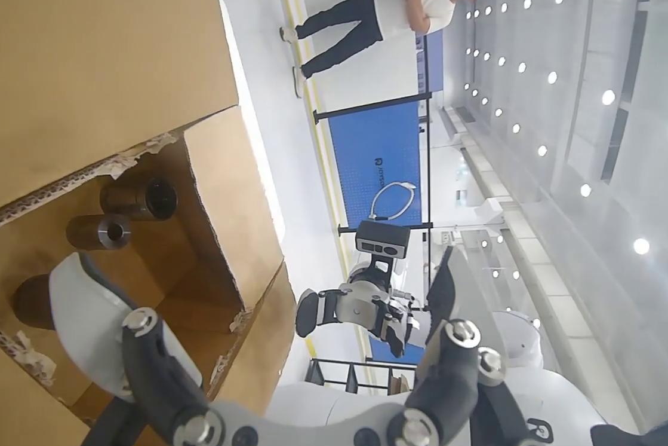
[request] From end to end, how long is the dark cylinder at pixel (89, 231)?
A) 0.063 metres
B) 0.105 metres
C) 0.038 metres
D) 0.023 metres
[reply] A
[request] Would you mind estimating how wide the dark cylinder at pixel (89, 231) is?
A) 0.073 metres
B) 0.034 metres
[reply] B
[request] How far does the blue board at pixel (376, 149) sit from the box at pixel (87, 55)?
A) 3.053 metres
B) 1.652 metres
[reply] A
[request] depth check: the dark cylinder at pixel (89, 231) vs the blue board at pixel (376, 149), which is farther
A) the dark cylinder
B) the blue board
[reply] B
